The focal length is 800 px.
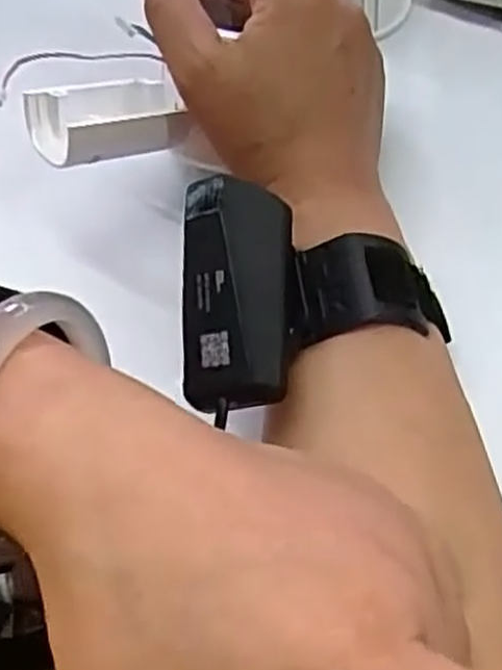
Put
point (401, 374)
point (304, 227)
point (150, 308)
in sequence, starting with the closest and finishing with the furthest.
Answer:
1. point (401, 374)
2. point (304, 227)
3. point (150, 308)

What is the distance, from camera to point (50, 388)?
0.195 meters

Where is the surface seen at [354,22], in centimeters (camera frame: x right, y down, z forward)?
(3.9, -11.6, 29.9)

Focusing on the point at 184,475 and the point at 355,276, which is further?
the point at 355,276

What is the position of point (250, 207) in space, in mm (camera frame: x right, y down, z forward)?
(0, -40, 258)

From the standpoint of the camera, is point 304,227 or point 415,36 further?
point 415,36

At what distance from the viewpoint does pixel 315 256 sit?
0.276m

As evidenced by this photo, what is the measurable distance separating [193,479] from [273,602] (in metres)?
0.035

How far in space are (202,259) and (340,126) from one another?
83 millimetres

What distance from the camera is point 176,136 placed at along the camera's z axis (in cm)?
33.4

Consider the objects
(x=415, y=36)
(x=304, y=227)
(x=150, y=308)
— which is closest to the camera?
(x=304, y=227)

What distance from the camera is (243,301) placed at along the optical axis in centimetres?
24.8

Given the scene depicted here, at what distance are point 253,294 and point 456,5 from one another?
246 millimetres

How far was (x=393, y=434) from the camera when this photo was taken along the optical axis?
24.5 centimetres

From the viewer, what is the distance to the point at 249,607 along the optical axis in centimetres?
16.2

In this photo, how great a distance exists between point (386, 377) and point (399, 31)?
0.227 m

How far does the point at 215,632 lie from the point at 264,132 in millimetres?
191

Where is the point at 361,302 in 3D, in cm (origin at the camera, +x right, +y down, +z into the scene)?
(3.7, -1.1, 26.3)

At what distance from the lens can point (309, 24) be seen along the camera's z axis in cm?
29.1

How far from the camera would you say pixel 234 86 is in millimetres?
296

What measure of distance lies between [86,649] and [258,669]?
0.119 feet

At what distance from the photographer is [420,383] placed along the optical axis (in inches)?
10.19

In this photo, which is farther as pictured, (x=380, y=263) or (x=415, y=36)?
(x=415, y=36)
